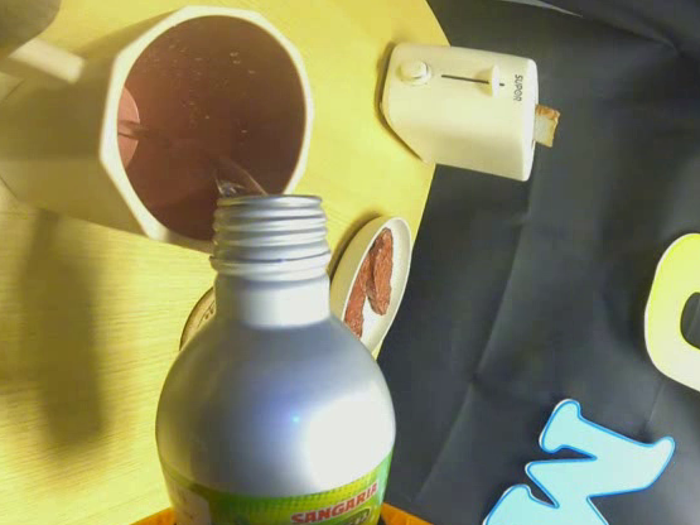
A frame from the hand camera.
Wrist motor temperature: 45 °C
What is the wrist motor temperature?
The wrist motor temperature is 45 °C.
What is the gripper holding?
A silver and green bottle
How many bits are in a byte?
A byte normally has eight bits.
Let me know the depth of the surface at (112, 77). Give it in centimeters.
8.1 cm
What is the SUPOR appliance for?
Toasting bread
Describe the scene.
A silver bottle with a green label is tipped toward a large pale container on a light wooden table. A cream toaster and a white dish of reddish-brown food are nearby. Beyond the table is a dark surface with large white and yellow letter-like shapes.
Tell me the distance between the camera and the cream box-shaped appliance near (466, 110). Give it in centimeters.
37.5 cm
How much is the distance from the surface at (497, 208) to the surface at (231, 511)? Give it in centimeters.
70.6 cm
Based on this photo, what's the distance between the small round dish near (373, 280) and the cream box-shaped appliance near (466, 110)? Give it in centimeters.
23.4 cm
